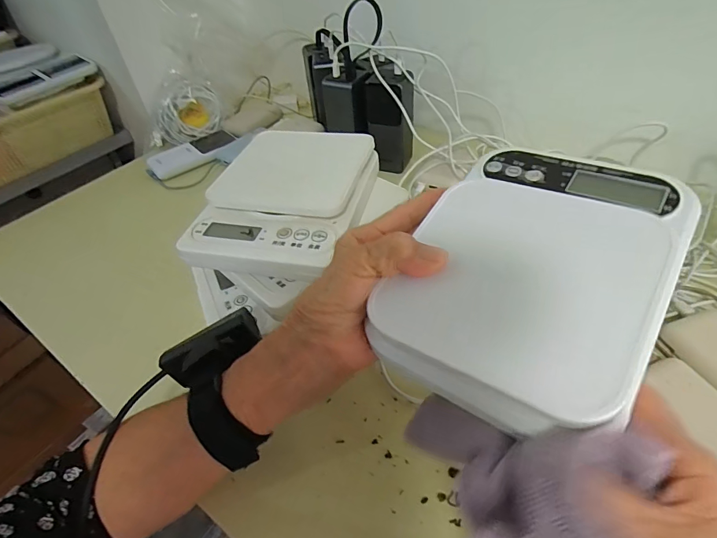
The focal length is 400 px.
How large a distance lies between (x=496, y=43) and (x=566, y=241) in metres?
0.449

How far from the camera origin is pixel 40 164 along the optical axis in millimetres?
730

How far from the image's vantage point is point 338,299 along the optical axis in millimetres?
238

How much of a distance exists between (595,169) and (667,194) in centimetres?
4.5

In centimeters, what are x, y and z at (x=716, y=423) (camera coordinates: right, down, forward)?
(25.2, 10.9, 28.2)

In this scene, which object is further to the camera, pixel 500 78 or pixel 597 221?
pixel 500 78

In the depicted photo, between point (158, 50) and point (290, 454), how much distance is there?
2.252 feet

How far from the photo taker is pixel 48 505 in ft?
0.839

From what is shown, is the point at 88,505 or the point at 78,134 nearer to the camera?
the point at 88,505

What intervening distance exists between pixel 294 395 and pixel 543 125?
0.541 meters

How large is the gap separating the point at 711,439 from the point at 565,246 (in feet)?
0.604

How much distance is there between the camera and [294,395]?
26.1 cm

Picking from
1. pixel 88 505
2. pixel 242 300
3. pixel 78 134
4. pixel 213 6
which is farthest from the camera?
pixel 78 134

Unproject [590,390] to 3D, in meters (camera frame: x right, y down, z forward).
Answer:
(0.103, 0.054, 0.179)

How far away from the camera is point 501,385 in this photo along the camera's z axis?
198mm

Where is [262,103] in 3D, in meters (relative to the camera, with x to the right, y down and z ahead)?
(-0.181, -0.312, 0.758)

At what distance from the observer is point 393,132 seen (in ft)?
1.856

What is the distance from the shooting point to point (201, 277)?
0.390 meters

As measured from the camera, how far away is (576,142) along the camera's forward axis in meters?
0.576

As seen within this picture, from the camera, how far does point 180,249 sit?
326mm

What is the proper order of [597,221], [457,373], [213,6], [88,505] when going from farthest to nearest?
[213,6], [88,505], [597,221], [457,373]

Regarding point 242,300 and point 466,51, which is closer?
point 242,300

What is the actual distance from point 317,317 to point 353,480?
0.146 m
